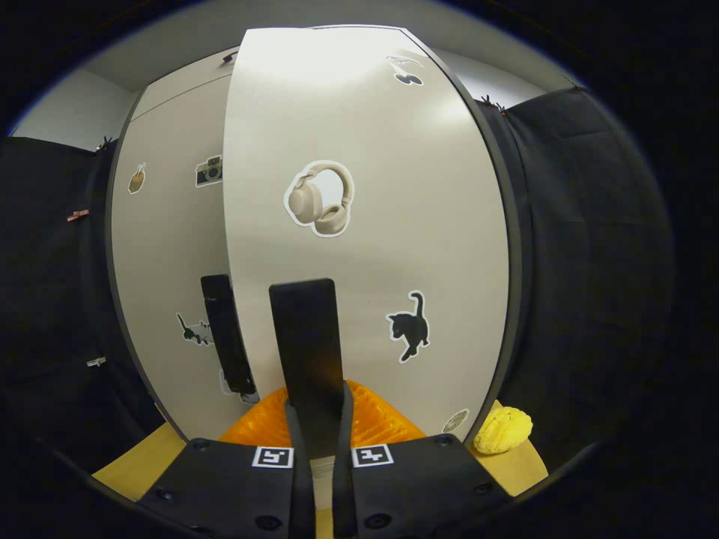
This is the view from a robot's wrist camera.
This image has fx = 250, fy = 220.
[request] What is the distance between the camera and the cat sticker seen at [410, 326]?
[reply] 16.6 cm
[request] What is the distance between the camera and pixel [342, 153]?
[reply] 13.7 cm
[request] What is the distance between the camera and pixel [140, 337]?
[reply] 21.1 cm
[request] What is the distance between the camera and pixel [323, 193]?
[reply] 13.5 cm
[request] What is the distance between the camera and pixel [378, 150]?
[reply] 14.6 cm
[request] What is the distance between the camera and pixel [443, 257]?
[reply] 17.3 cm
